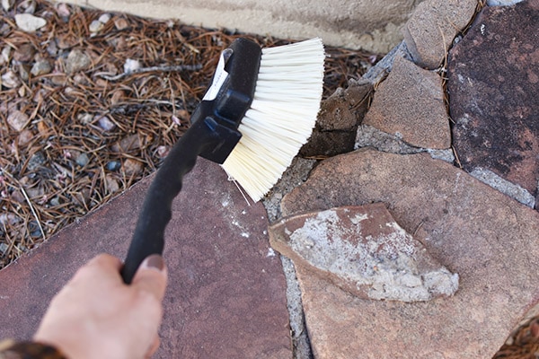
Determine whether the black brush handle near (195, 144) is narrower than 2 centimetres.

No.

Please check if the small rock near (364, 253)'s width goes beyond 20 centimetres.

No.

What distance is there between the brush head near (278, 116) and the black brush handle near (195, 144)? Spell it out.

Eight centimetres.

